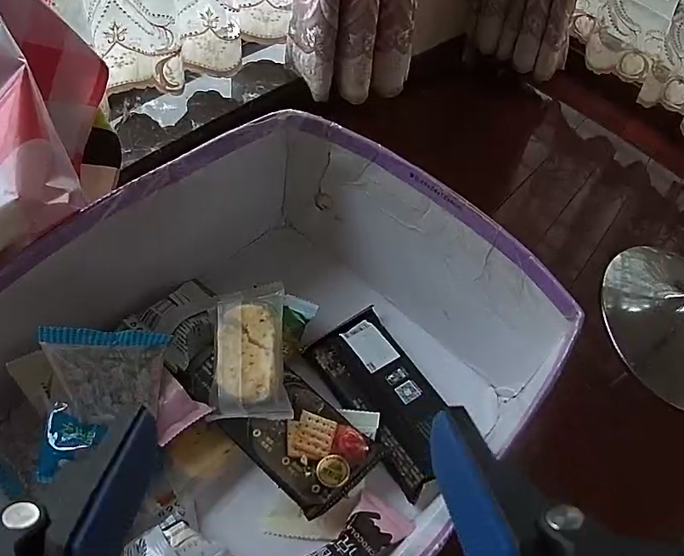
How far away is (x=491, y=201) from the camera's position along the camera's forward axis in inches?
50.82

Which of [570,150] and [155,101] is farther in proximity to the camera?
[570,150]

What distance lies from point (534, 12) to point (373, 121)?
0.588 meters

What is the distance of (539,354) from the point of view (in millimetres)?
308

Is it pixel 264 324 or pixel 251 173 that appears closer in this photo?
pixel 264 324

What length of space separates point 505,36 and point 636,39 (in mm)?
414

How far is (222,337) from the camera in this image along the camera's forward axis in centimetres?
31.4

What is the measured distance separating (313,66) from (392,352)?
0.945m

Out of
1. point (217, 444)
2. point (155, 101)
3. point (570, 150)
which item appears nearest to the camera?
point (217, 444)

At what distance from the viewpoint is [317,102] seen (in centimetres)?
122.6

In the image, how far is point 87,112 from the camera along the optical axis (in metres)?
0.487

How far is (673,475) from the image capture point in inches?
31.83

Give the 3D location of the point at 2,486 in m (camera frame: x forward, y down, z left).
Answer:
(0.240, 0.123, 0.195)

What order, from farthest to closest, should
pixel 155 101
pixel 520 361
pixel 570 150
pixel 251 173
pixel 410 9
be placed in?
pixel 570 150 > pixel 155 101 > pixel 410 9 > pixel 251 173 > pixel 520 361

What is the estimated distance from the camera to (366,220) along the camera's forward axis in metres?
0.374

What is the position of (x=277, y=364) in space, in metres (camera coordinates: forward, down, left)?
(0.308, 0.051, 0.038)

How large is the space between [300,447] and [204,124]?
971 millimetres

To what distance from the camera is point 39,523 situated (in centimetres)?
6.7

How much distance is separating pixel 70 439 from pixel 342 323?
7.75 inches

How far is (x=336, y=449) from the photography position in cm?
29.3

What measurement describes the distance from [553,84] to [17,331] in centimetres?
170.1

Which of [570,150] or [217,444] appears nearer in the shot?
[217,444]

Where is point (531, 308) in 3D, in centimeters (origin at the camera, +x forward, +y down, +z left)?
(30.1, 1.8, -11.4)
